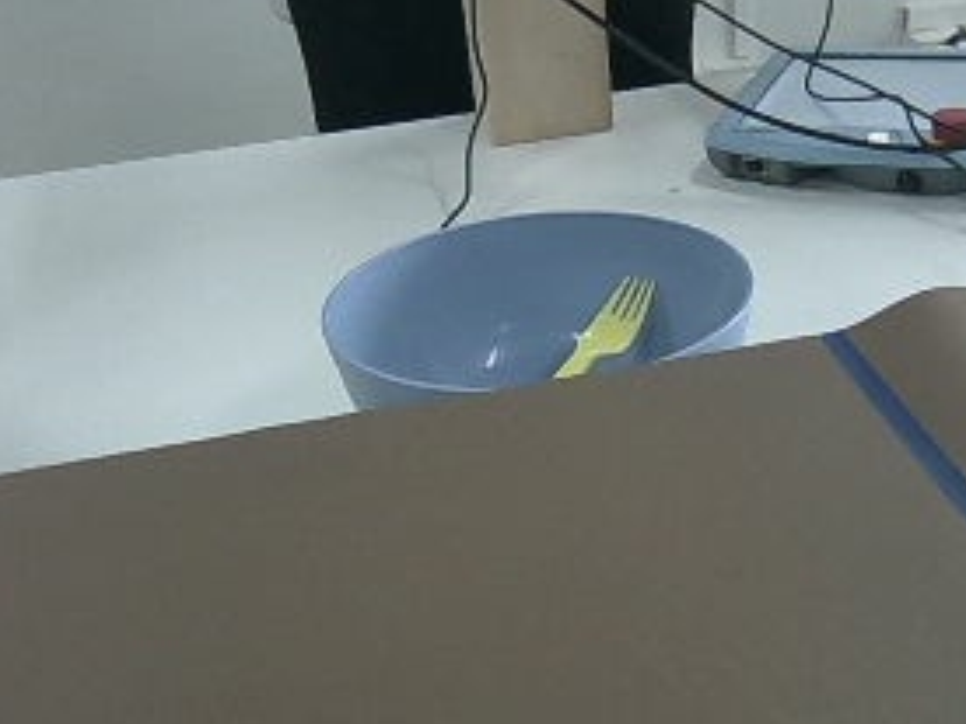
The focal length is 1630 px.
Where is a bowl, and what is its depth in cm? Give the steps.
Location: (463, 313)
Opposite edges: (323, 335), (744, 260)
Size in pixels = √((744 − 323)² + (335 − 260)²) = 428 px
Physical size ≈ 19.4 cm
Distance from the camera = focal length × physical size / size in pixels = 1630 × 19.4 / 428 = 73.9 cm
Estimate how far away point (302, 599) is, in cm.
52.6
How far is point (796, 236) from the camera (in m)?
1.009
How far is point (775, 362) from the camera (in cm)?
64.3
